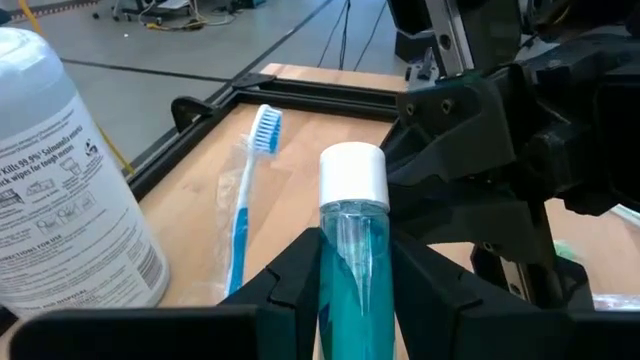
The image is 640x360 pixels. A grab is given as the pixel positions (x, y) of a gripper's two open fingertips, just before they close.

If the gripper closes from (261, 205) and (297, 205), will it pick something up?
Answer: No

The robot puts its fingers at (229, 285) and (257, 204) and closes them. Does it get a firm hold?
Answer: No

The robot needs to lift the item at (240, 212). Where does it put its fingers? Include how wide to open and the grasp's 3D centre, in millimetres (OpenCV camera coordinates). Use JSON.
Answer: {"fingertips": [[219, 243], [267, 247]], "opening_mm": 32, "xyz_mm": [-51, 40, 209]}

